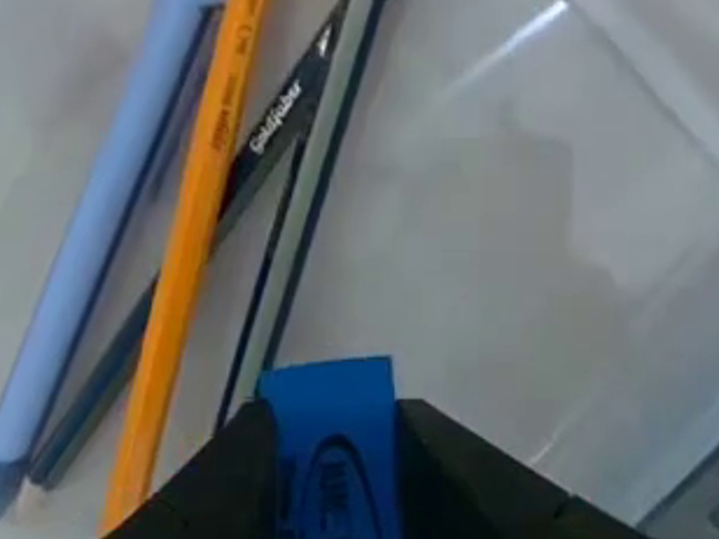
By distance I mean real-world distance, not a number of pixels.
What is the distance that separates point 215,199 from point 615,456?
0.275 feet

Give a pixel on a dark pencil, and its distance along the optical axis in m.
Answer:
[313, 157], 0.137 m

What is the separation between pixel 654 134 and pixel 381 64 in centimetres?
4.7

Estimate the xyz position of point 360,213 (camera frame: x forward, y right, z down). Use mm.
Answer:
(142, 0, -10)

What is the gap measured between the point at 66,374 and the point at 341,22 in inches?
3.45

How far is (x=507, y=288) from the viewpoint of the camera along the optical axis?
139 mm

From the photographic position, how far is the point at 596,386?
0.455ft

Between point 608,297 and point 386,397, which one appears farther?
point 608,297

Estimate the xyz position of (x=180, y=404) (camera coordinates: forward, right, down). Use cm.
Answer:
(15.1, -3.7, 2.8)

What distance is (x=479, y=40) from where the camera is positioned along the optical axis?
136mm

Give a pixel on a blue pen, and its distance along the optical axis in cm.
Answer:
(103, 253), 14.4 cm

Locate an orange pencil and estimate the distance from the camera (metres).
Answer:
(197, 206), 0.134 metres

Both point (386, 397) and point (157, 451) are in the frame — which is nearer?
point (386, 397)

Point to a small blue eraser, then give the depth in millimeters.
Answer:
[337, 519], 99 millimeters

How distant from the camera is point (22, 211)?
154 mm

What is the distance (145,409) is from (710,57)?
113 millimetres

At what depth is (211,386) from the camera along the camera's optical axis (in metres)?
0.150

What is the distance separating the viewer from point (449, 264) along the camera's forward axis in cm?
14.1

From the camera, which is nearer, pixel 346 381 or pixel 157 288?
pixel 346 381

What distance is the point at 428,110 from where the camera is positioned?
0.454ft

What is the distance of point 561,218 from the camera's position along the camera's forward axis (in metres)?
0.137
